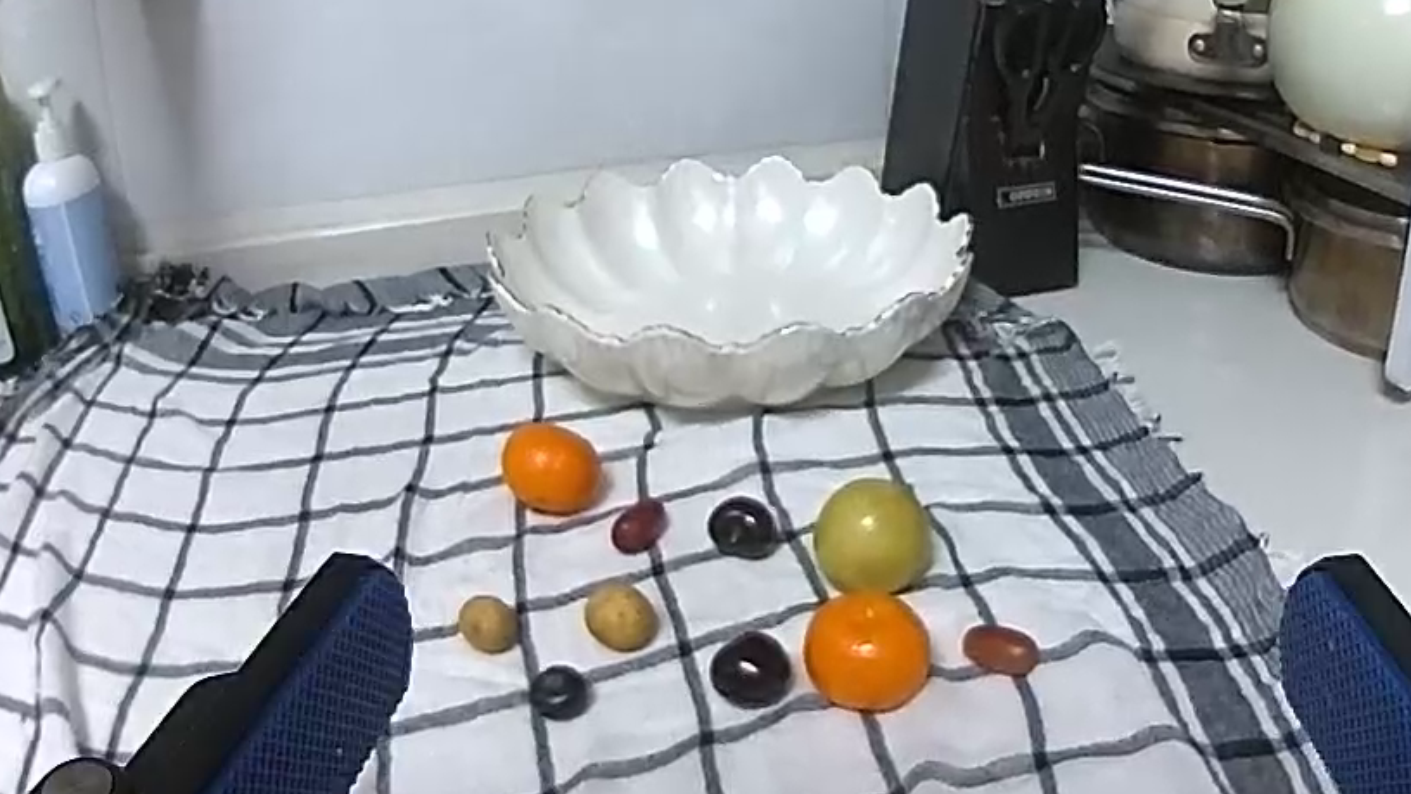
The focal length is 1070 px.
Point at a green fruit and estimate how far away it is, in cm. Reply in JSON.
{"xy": [875, 533], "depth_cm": 40.8}
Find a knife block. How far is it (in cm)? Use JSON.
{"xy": [988, 127], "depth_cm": 66.6}
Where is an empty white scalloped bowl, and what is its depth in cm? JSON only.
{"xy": [732, 286], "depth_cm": 70.3}
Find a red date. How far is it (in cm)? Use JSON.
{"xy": [1000, 649], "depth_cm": 37.3}
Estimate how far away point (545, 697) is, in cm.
34.9
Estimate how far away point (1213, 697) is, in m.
0.351
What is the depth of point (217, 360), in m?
0.605
